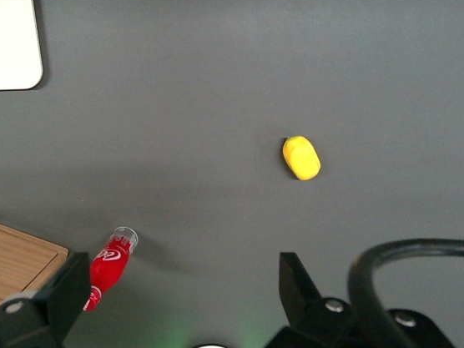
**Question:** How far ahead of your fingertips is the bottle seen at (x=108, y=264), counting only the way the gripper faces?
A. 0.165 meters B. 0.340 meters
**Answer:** B

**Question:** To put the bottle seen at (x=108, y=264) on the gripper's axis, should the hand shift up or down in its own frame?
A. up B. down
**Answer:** B

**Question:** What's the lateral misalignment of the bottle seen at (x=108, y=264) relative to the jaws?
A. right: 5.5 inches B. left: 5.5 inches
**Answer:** B

